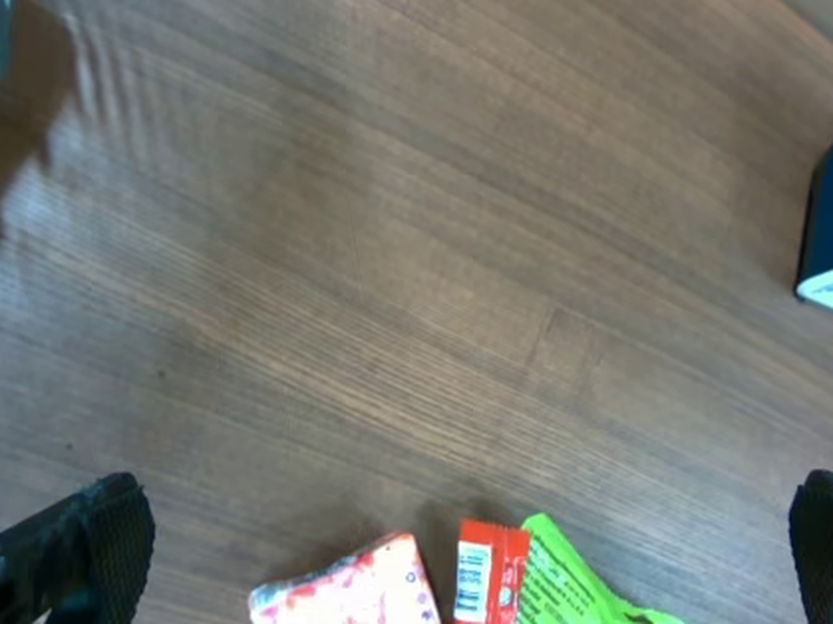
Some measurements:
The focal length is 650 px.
To center the green packet at (567, 605) on the tool axis, the gripper moves 4.5 cm to the right and 20.9 cm down.
The green packet at (567, 605) has a depth from the camera of 31.4 cm.
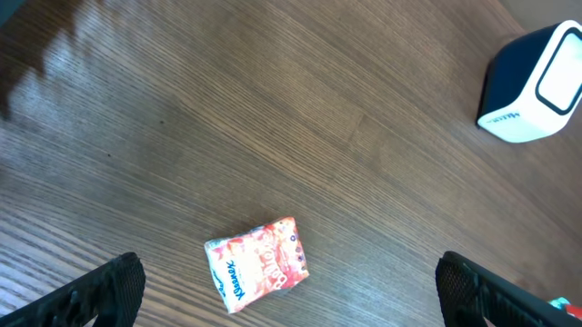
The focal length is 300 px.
The small red-and-white packet at (255, 259) has a depth from the camera of 22.4 cm.
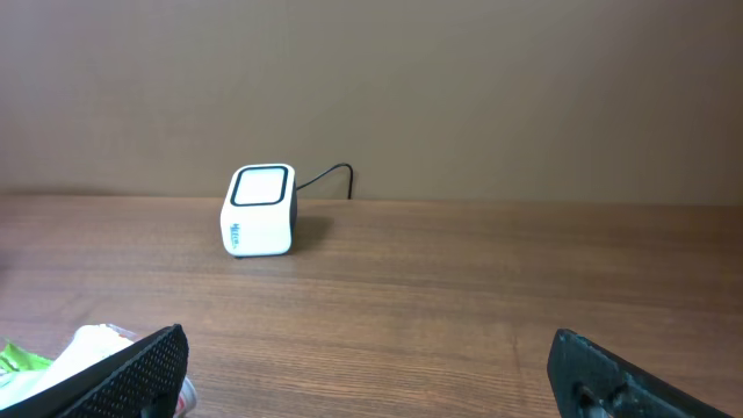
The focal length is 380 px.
The green packet at (19, 360) has a depth from the camera of 31.6 cm.
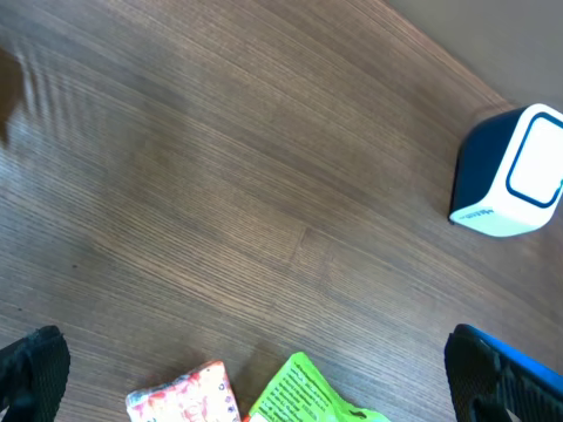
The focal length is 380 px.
The green packet at (298, 397) has a depth from the camera of 31.1 cm.
